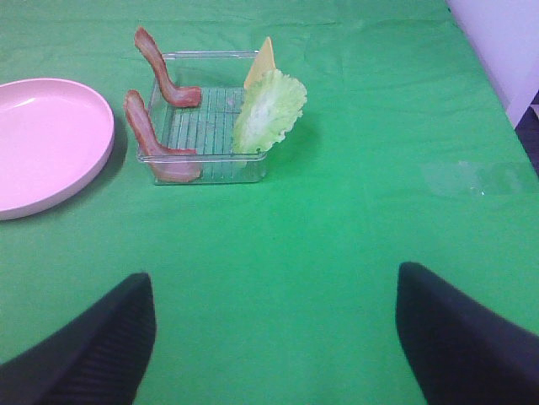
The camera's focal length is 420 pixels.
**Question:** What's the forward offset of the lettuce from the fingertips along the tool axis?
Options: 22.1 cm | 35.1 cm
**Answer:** 35.1 cm

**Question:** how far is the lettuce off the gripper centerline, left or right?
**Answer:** right by 1.2 cm

